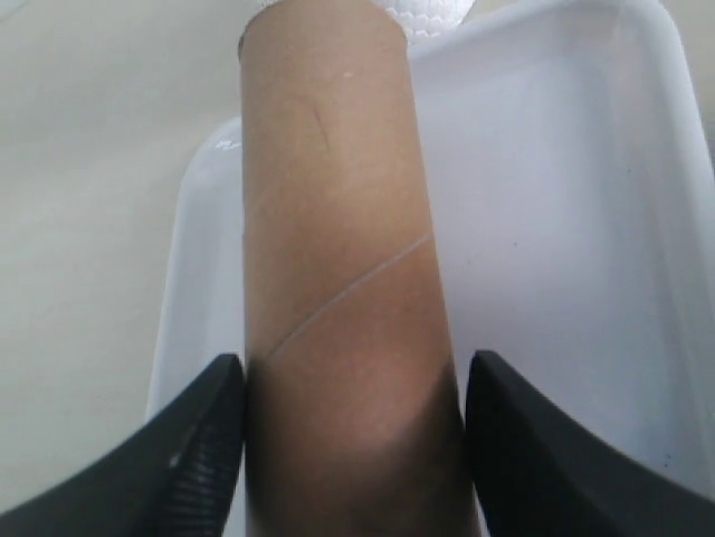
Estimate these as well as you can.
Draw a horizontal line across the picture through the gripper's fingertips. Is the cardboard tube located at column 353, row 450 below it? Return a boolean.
True

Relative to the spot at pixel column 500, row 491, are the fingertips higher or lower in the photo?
Higher

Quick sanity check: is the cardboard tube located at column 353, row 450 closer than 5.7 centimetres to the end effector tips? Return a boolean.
True

